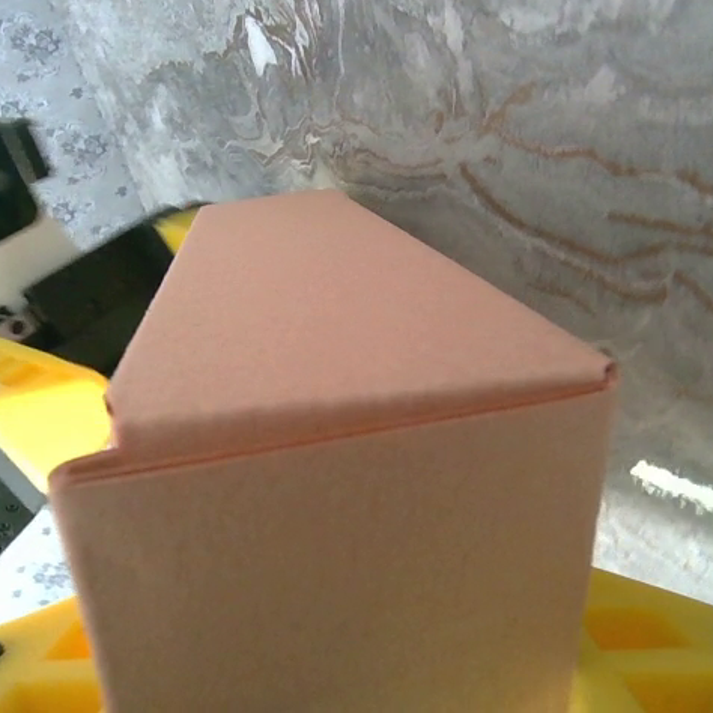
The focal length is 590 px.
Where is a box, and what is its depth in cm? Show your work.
Location: (345, 488)
Edge pixels: (104, 452), (606, 452)
Apparent size = 606 − 104 = 502 px
Physical size ≈ 4.2 cm
Depth = focal length × physical size / apparent size = 590 × 4.2 / 502 = 4.9 cm
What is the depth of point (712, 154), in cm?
7.8
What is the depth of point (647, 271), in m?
0.10
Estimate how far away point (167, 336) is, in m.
0.07
